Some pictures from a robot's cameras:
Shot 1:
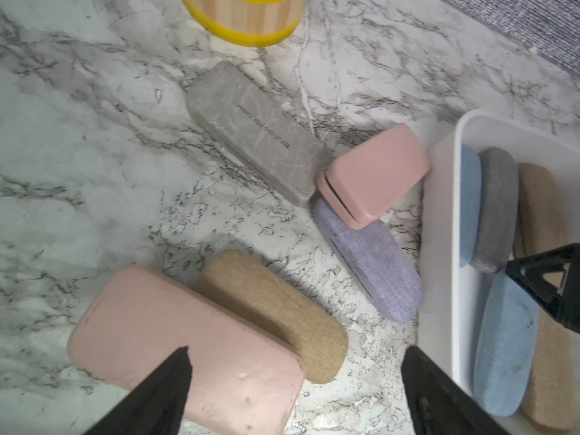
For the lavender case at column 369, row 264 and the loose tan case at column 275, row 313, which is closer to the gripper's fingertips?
The loose tan case.
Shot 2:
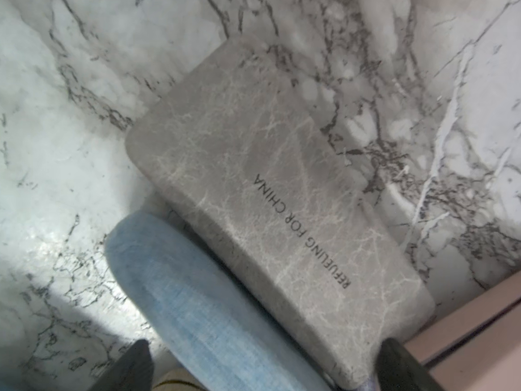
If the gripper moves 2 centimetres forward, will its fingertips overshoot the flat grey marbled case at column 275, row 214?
Nope.
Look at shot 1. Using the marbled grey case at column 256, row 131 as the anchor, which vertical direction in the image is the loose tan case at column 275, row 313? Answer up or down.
Down.
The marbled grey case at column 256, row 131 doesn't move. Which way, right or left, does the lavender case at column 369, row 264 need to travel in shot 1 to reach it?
Left.
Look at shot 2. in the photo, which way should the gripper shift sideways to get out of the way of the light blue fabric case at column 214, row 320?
Right.
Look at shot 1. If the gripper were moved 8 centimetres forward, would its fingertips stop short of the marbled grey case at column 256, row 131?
Yep.
